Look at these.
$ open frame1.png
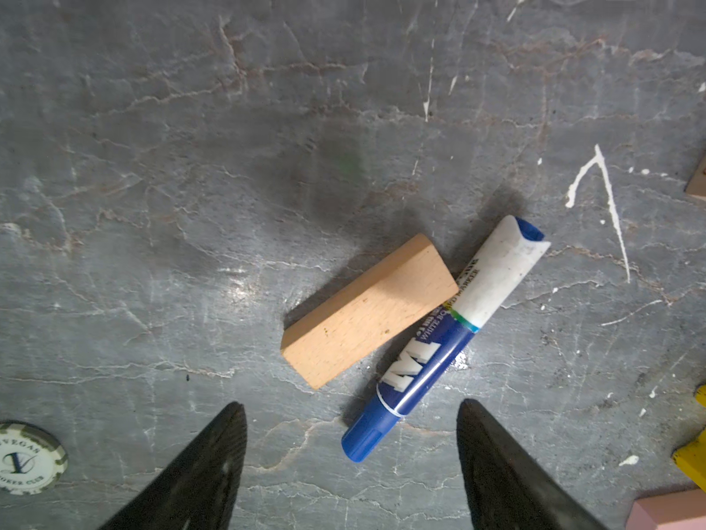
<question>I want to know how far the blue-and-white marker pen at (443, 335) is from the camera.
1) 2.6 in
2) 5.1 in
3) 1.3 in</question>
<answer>2) 5.1 in</answer>
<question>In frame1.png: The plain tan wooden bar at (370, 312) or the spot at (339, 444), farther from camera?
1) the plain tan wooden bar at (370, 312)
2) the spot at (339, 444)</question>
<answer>2) the spot at (339, 444)</answer>
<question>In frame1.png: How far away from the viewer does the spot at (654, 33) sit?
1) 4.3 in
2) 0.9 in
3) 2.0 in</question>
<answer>1) 4.3 in</answer>
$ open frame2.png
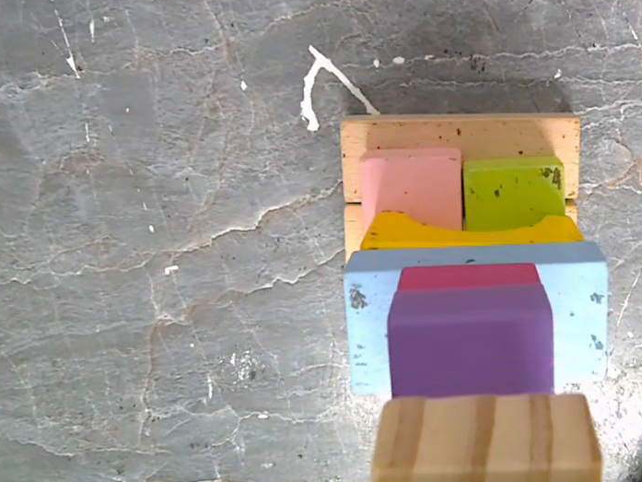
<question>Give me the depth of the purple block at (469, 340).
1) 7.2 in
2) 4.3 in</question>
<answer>2) 4.3 in</answer>
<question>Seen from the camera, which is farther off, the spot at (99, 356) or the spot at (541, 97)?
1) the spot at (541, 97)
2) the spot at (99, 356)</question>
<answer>2) the spot at (99, 356)</answer>
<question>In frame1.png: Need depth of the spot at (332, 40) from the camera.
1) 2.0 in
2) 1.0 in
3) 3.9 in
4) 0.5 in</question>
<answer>3) 3.9 in</answer>
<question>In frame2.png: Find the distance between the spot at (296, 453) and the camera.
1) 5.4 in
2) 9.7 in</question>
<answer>2) 9.7 in</answer>
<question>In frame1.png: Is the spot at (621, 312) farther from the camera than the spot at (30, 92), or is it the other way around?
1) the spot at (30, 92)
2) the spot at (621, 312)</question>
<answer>2) the spot at (621, 312)</answer>
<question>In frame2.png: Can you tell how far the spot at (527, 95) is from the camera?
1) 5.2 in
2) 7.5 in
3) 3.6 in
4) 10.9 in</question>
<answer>2) 7.5 in</answer>
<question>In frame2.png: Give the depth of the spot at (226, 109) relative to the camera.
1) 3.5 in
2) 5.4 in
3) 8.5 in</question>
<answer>3) 8.5 in</answer>
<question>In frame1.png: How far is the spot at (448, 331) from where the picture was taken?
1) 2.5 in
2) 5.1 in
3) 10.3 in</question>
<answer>2) 5.1 in</answer>
